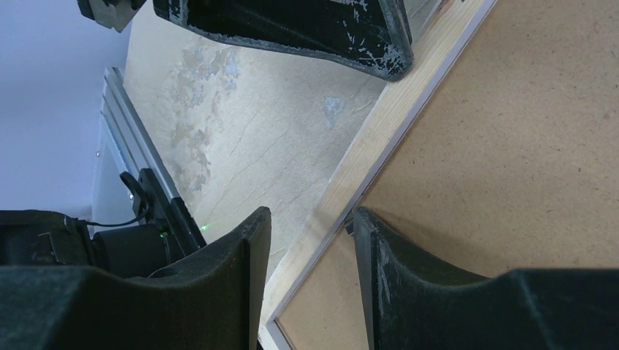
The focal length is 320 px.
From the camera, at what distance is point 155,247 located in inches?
11.82

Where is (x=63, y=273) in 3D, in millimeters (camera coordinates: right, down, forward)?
(-27, 10, 34)

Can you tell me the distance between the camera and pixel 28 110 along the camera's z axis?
42.9 cm

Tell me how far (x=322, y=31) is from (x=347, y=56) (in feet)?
0.04

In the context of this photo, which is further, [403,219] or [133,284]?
[403,219]

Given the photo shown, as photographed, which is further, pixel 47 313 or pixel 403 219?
pixel 403 219

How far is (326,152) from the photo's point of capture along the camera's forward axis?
18.0cm

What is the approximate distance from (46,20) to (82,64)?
0.06 meters

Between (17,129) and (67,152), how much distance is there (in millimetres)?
71

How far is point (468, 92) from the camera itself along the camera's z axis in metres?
0.12

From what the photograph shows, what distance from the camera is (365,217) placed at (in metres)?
0.13

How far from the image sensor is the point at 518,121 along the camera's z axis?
10.5 centimetres

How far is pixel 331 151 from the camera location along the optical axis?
17.7 cm

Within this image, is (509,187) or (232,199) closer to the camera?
(509,187)

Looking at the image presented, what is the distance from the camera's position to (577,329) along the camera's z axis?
0.03m

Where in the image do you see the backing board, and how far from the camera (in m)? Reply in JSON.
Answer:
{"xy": [511, 146], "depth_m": 0.107}

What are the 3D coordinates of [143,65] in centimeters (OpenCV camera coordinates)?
(-20.2, -13.5, 36.9)

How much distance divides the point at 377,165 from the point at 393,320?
75mm
